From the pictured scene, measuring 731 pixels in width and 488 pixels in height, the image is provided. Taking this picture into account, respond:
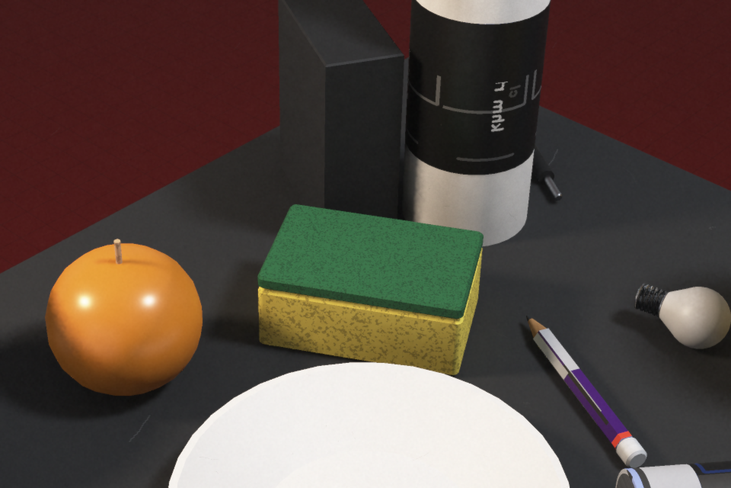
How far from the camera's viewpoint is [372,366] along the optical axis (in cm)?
56.7

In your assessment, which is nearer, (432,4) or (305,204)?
(432,4)

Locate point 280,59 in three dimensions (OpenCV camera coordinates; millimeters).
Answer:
(-40, -87, 682)

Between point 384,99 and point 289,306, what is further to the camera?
point 384,99

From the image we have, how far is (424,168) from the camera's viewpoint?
2.146 feet

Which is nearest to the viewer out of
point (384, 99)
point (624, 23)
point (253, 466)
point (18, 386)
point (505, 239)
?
point (253, 466)

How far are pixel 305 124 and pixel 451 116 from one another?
0.07 metres

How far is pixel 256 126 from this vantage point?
2.14m

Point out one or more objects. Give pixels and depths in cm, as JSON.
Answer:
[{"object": "pencil", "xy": [588, 396], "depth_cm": 57.5}, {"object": "bulb", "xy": [688, 313], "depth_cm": 59.9}]

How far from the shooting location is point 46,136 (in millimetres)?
2102

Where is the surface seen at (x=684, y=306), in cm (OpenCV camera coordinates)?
(13.3, 2.6, 60.1)

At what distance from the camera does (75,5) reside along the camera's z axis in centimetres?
243.7

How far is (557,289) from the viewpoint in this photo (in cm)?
64.5

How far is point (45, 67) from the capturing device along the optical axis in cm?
226.5

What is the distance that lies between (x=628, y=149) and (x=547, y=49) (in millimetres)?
1643

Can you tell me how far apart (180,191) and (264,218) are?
0.05 metres

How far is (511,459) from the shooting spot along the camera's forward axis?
0.54 metres

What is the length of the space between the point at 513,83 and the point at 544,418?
146 mm
